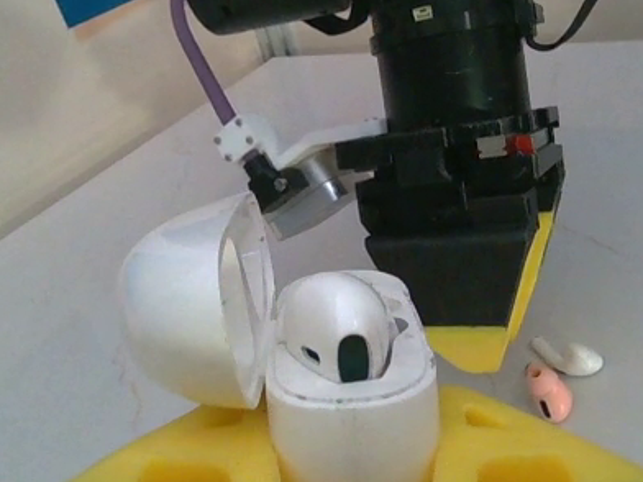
In this picture, how far from the camera is pixel (350,254)?
A) 194 mm B) 850 mm C) 1779 mm D) 406 mm
=> D)
Looking at this photo, what's the depth of pixel (87,140)?
A) 990 mm B) 1494 mm C) 656 mm
=> C)
Need the farther of pixel (566,145) and pixel (614,36) from the camera.
A) pixel (614,36) B) pixel (566,145)
=> A)
Which is further into the scene, pixel (204,105) or pixel (460,436)?
A) pixel (204,105) B) pixel (460,436)
=> A)
What's the depth to pixel (168,317)?
A) 14 mm B) 41 mm C) 71 mm D) 24 mm
=> C)
